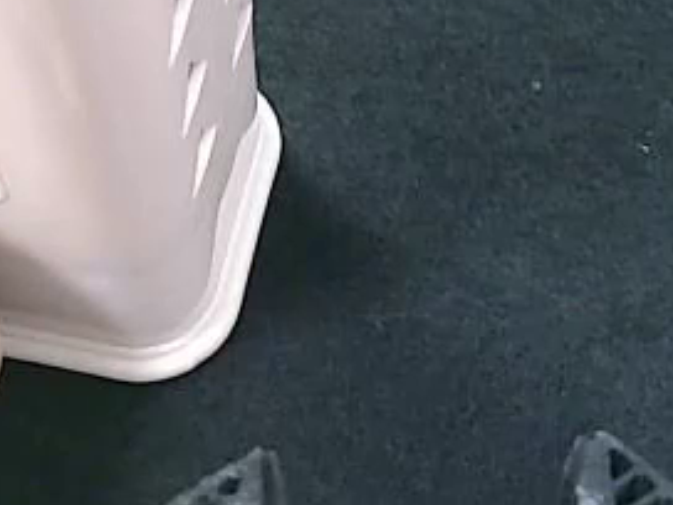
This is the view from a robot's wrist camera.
the spot at (60, 21) camera distance (cm)	13.0
the spot at (92, 243) depth value (cm)	17.0
the spot at (60, 21) to the spot at (92, 243) dist (cm)	4.7
depth reading for the spot at (305, 219) (cm)	22.5
depth at the spot at (508, 389) (cm)	20.6
